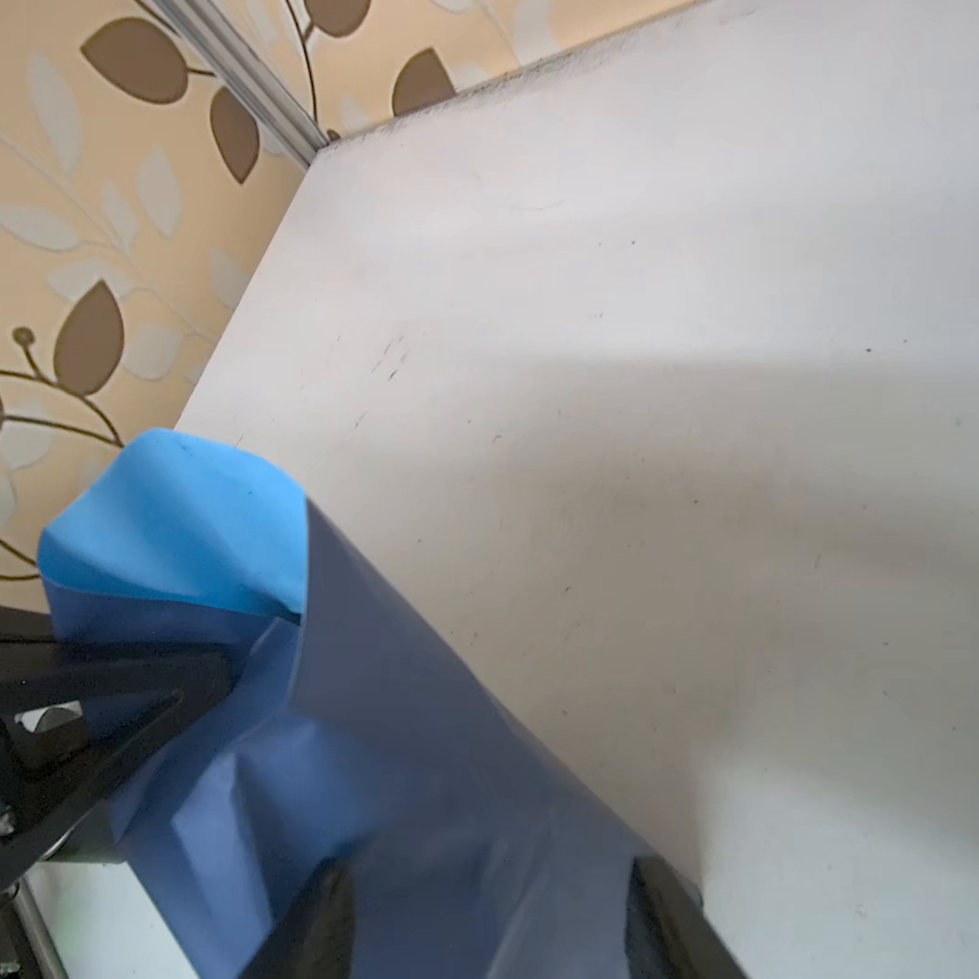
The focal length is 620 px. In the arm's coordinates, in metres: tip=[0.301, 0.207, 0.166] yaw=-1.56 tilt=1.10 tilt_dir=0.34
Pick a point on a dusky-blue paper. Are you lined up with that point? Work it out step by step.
Dusky-blue paper: at (361, 755)
Spot straight below the gripper: (730, 911)
Gap right in the picture ≈ -0.014 m
Gap up in the picture ≈ 0.018 m
Picture right, in the arm's axes = (cos(yaw), sin(yaw)) = (cos(-1.56), sin(-1.56)) = (0.011, -1.000)
Picture up, in the arm's axes = (-sin(yaw), cos(yaw)) = (1.000, 0.011)
Move = gap right * picture right + gap up * picture up = -0.014 * (0.011, -1.000) + 0.018 * (1.000, 0.011) = (0.018, 0.014) m
New position = tip + move = (0.301, 0.207) + (0.018, 0.014) = (0.319, 0.221) m
Distance to move = sqrt(0.018^2 + 0.014^2) = 0.023 m
Lined up (within 0.02 m)? 0.023 >= 0.02, so no
